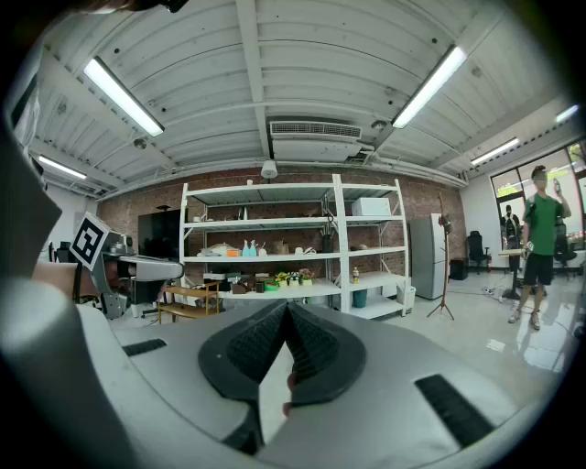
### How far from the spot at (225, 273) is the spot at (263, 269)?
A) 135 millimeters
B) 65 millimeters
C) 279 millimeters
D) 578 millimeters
D)

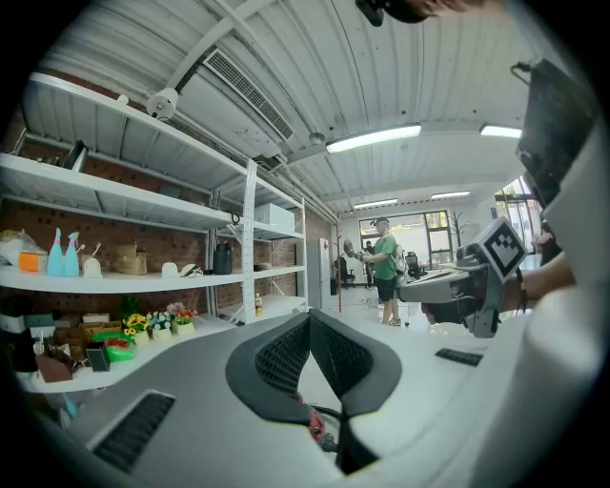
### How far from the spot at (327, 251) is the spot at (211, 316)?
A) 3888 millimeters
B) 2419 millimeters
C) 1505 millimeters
B)

